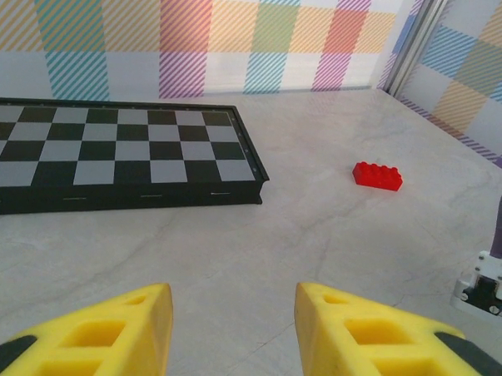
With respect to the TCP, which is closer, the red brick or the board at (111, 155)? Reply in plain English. Between the red brick and the board, the end effector is closest to the board.
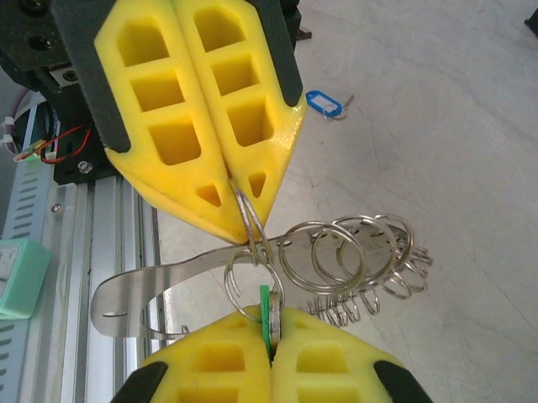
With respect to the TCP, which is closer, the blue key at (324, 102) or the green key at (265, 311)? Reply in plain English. Between the blue key at (324, 102) and the green key at (265, 311), the end effector is closest to the green key.
